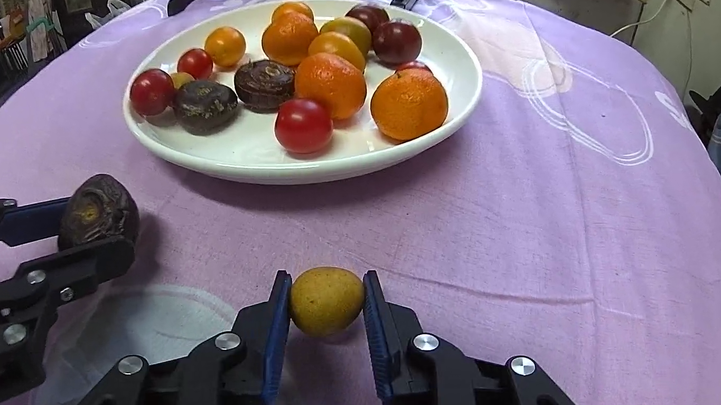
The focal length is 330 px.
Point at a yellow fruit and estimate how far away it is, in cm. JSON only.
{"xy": [327, 297], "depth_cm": 10.4}
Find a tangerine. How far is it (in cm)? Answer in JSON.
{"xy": [286, 40], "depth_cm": 22.1}
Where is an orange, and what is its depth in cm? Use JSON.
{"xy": [409, 104], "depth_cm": 15.8}
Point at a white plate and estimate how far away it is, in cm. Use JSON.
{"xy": [245, 152], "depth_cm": 18.3}
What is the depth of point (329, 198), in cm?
16.8
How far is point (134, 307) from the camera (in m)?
0.130
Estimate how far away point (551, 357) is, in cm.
10.8
